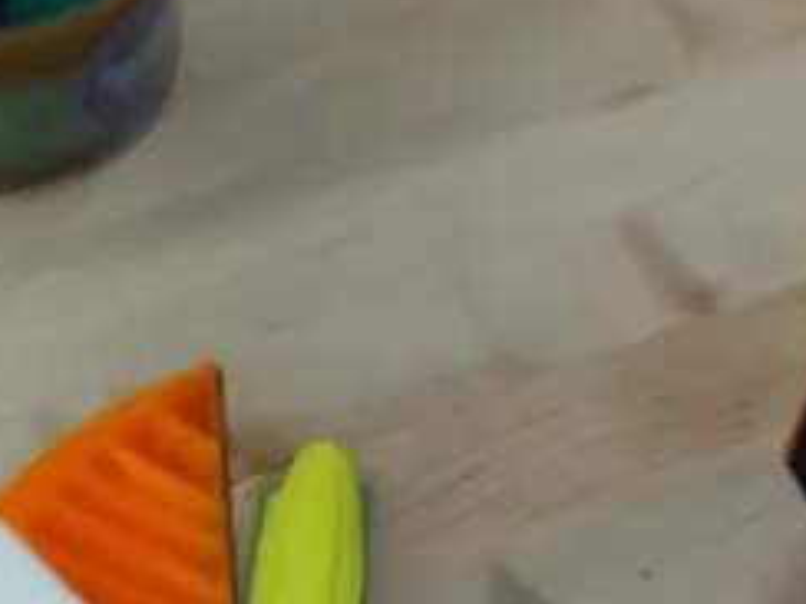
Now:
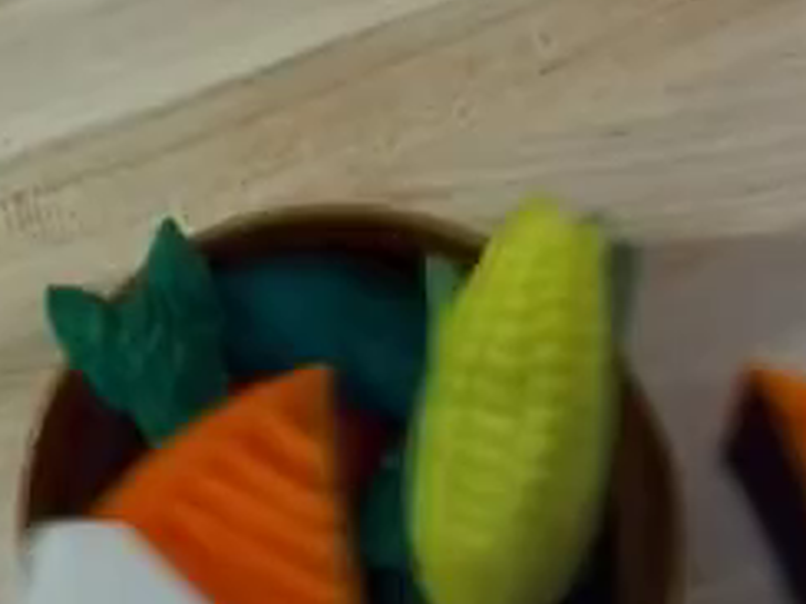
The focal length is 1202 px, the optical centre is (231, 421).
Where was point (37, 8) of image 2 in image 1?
out of view
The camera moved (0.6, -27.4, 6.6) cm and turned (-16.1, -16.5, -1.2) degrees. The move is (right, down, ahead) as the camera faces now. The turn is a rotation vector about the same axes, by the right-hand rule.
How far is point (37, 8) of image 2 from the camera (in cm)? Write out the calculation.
Match in image 1: out of view, so can't triangulate
Estimated depth ≈ 40.5 cm
